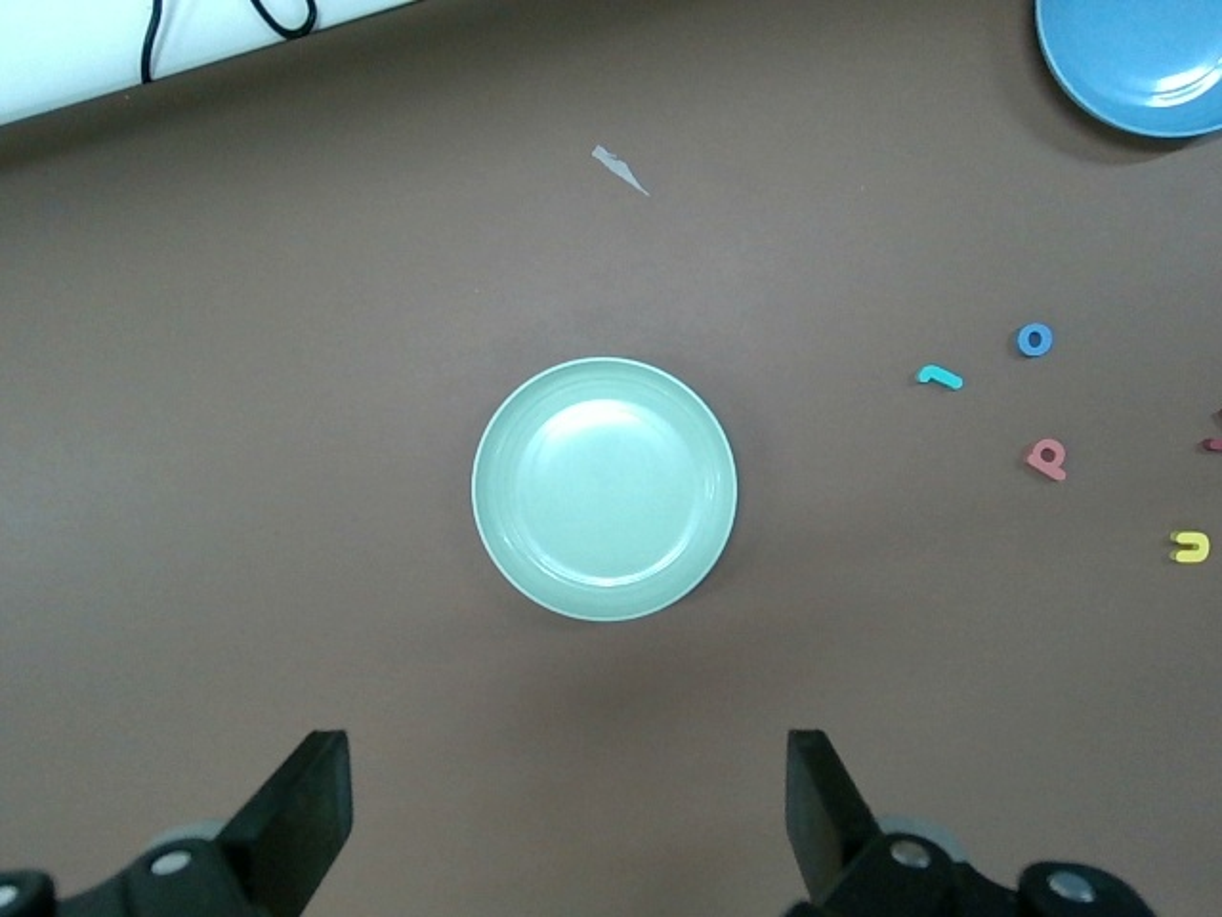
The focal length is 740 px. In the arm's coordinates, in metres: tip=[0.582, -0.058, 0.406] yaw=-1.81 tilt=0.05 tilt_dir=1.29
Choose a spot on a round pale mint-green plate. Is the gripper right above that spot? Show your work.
Round pale mint-green plate: pixel (604, 486)
Spot straight below the gripper: (632, 502)
Gap right in the picture ≈ -0.021 m
Gap up in the picture ≈ 0.012 m
Picture right, in the arm's axes = (cos(yaw), sin(yaw)) = (cos(-1.81), sin(-1.81)) = (-0.237, -0.972)
Picture up, in the arm's axes = (-sin(yaw), cos(yaw)) = (0.972, -0.237)
Move = gap right · picture right + gap up · picture up = -0.021 · (-0.237, -0.972) + 0.012 · (0.972, -0.237) = (0.017, 0.018) m
Goal = tip + move = (0.582, -0.058) + (0.017, 0.018) = (0.599, -0.040) m
Length of the move = √(0.017² + 0.018²) = 0.025 m
Lined up (within 0.02 m)? 0.025 ≥ 0.02, so no
